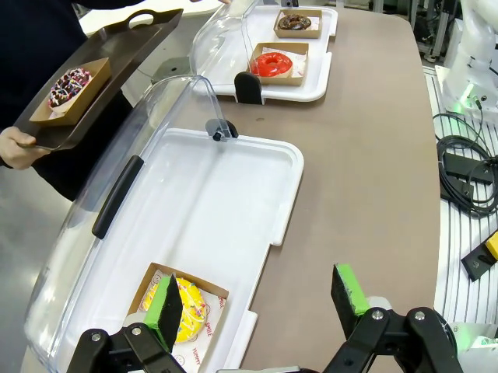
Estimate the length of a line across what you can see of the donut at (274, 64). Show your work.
Real size ≈ 9.3 cm
Edges: (250, 64), (292, 64)
Size in the image = 292 − 250 = 42 px
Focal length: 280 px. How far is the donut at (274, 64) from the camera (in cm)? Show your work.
Distance = focal length × real size / size in the image = 280 × 9.3 / 42 = 62.0 cm
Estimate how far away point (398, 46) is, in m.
0.626
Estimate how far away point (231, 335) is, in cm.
34.1
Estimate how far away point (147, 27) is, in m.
0.509
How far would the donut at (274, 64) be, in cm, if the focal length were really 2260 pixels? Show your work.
Distance = focal length × real size / size in the image = 2260 × 9.3 / 42 = 500.4 cm
